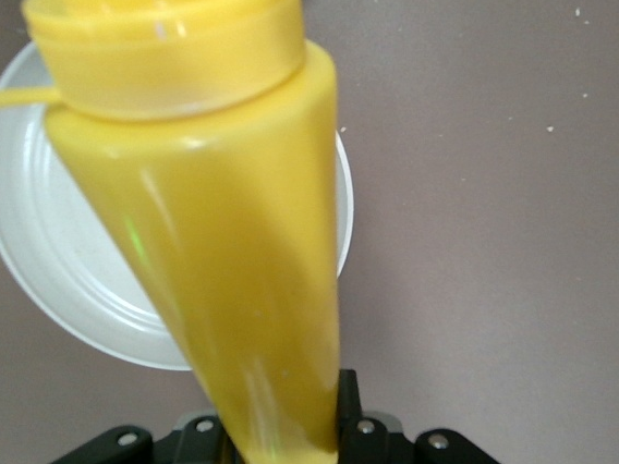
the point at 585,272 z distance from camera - 10.0 inches
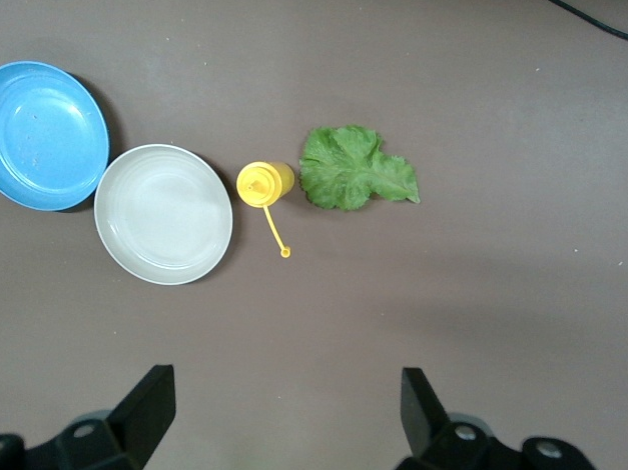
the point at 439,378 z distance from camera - 22.9 inches
